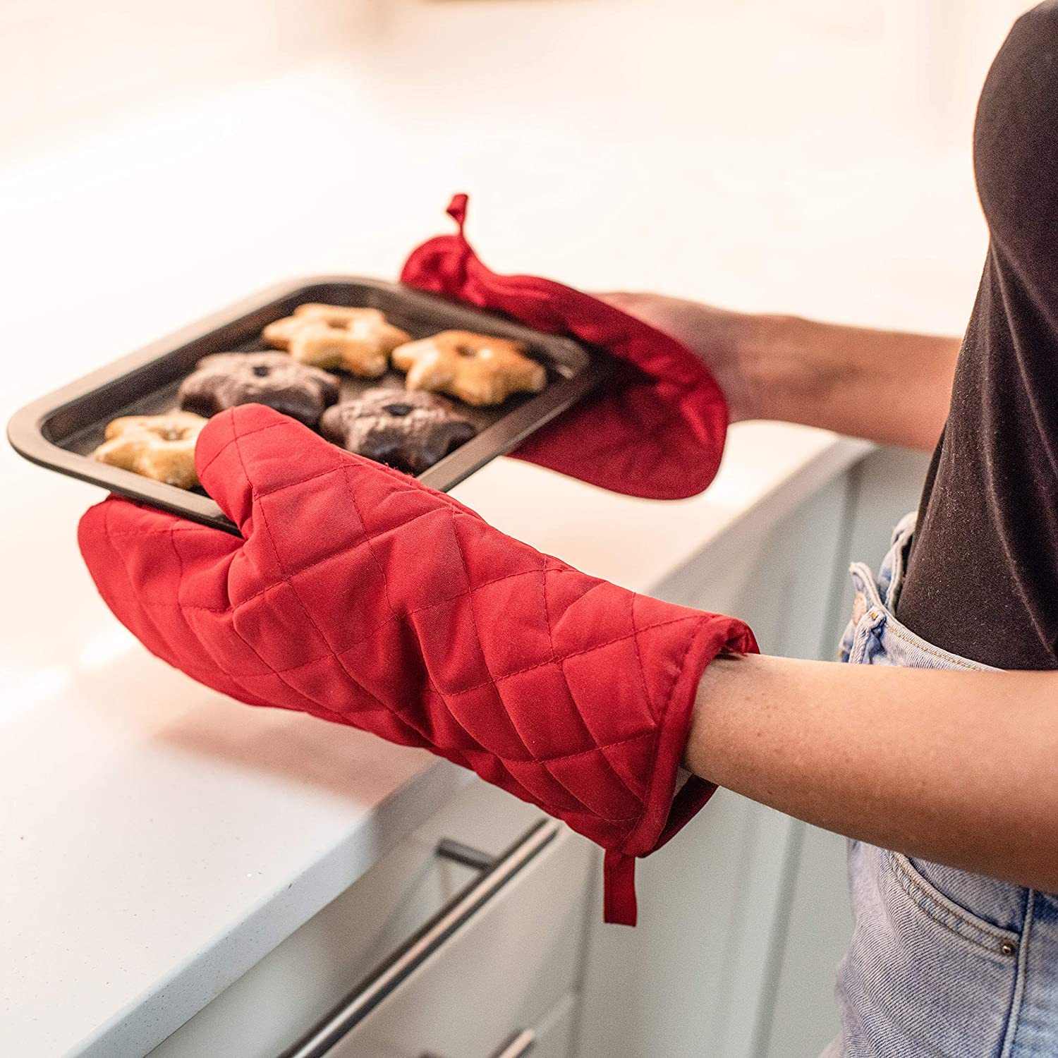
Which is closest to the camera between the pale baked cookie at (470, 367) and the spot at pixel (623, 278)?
It's the pale baked cookie at (470, 367).
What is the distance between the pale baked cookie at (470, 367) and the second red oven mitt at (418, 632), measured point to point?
The distance is about 27.2 cm.
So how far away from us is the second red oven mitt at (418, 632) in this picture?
The depth is 86.1 cm.
